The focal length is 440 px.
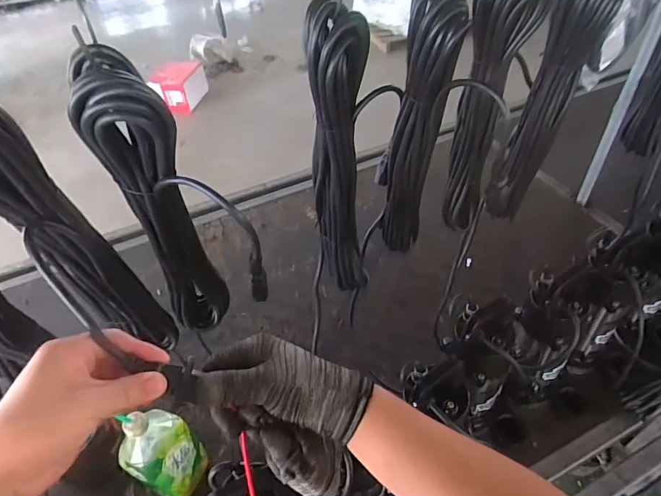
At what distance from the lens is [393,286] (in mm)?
1060

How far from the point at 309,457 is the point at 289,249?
816 millimetres

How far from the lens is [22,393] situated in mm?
309

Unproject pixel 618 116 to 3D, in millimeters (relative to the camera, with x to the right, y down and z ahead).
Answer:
(693, -315, 1044)

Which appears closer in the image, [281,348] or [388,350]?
[281,348]

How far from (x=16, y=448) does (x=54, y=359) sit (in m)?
0.064

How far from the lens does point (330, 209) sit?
53.9 cm

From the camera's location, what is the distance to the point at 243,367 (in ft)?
1.256

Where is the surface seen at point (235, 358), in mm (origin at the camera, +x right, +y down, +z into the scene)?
(-84, 98, 389)

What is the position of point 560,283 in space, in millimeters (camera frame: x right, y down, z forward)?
(335, 52, 627)

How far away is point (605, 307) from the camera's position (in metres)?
0.722

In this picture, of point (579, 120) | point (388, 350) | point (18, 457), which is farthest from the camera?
point (579, 120)

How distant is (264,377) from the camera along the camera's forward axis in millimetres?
370

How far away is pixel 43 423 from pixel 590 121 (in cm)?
130.9

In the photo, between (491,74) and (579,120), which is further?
(579,120)

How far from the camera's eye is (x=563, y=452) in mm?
770

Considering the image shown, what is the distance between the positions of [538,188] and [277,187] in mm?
837

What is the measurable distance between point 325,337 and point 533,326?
46.7cm

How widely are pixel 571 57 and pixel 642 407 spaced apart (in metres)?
0.629

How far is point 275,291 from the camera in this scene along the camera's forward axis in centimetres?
106.9

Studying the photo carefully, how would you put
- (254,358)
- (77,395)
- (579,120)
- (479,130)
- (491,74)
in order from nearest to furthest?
(77,395), (254,358), (491,74), (479,130), (579,120)

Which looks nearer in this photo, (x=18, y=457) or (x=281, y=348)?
(x=18, y=457)

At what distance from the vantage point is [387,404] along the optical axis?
1.266ft
